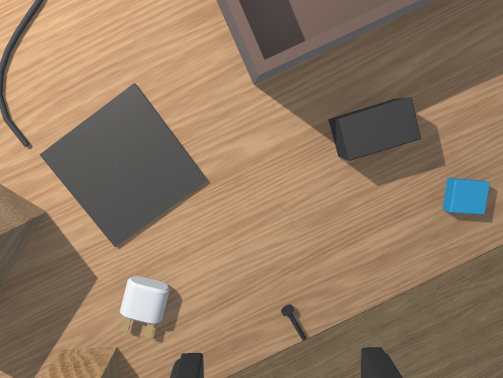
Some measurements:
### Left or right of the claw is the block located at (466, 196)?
right

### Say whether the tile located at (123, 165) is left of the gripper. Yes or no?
Yes.

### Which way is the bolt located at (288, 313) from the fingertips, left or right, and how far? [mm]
28 to the right

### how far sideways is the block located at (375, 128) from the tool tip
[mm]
92 to the right

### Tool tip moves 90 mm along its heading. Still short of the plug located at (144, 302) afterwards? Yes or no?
Yes.

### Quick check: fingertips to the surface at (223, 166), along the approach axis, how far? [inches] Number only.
9.9

